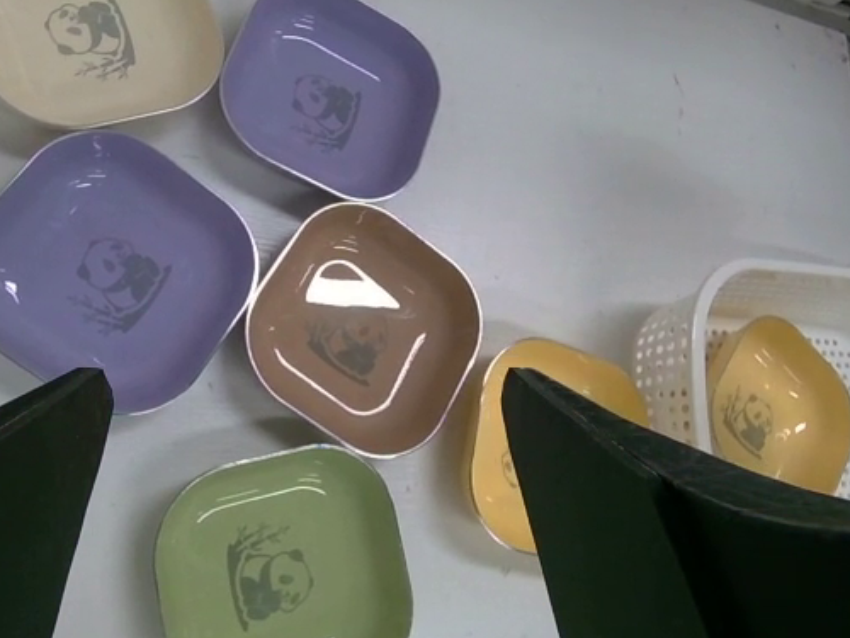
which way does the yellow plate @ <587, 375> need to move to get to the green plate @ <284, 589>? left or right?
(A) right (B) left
(B) left
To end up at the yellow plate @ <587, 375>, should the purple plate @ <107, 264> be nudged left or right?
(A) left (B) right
(B) right
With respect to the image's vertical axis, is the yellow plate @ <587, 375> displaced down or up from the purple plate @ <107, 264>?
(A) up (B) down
(B) down
